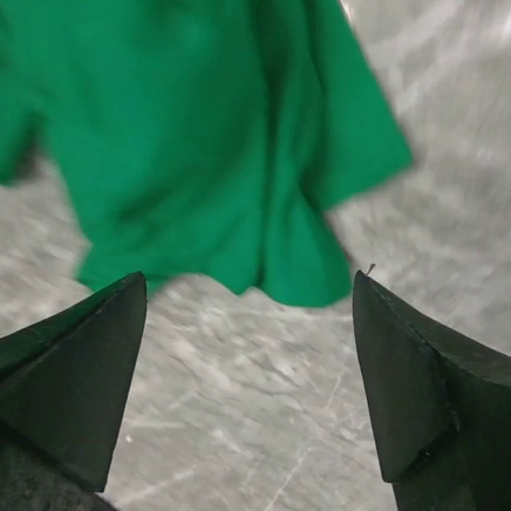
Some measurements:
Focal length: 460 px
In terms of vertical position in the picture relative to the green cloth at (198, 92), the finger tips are further down.
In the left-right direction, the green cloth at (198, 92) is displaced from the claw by 2.6 cm to the left.
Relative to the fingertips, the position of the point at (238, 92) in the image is higher.
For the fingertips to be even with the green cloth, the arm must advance 10.3 cm.
